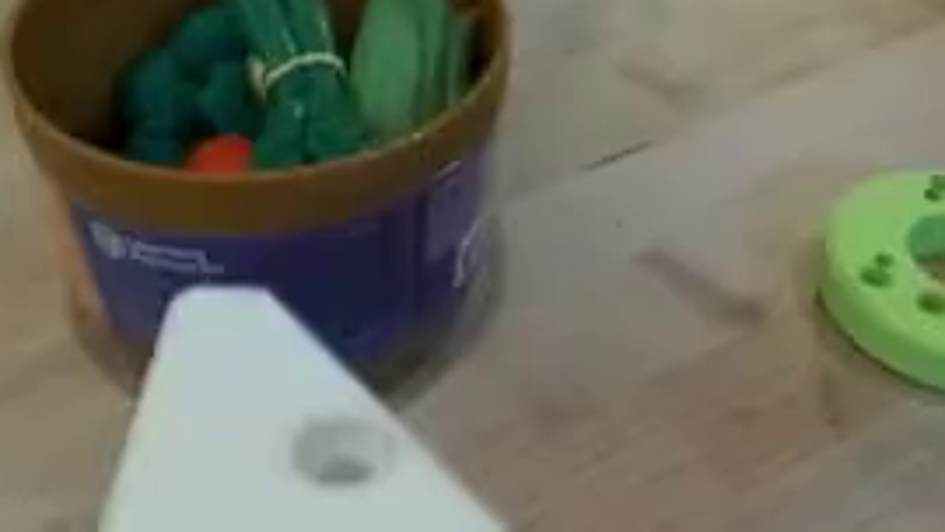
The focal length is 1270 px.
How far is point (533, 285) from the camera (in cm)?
40.9
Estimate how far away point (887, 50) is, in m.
0.528
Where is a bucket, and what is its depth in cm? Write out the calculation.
Position in the image: (351, 236)
Edge pixels: (14, 114), (489, 145)
Span in pixels = √((489 - 14)² + (145 - 114)²) = 476 px
Physical span ≈ 11.7 cm
Distance = focal length × physical span / span in pixels = 1270 × 11.7 / 476 = 31.2 cm
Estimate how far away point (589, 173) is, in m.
0.455
